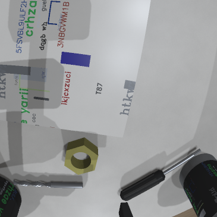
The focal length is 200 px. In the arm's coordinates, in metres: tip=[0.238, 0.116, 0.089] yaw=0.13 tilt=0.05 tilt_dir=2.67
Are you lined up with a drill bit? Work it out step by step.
Drill bit: pixel (51, 184)
Spot straight below the gripper: (75, 151)
Offset right in the picture ≈ -0.030 m
Offset up in the picture ≈ -0.056 m
Picture right, in the arm's axes = (cos(yaw), sin(yaw)) = (cos(0.13), sin(0.13)) = (0.992, 0.130)
Picture up, in the arm's axes = (-sin(yaw), cos(yaw)) = (-0.130, 0.992)
Move = offset right × picture right + offset up × picture up = -0.030 × (0.992, 0.130) + (-0.056) × (-0.130, 0.992) = (-0.022, -0.059) m
Goal = tip + move = (0.238, 0.116) + (-0.022, -0.059) = (0.216, 0.057) m
Distance to move = √((-0.022)² + (-0.059)²) = 0.063 m
Lined up (within 0.02 m)? 0.063 ≥ 0.02, so no
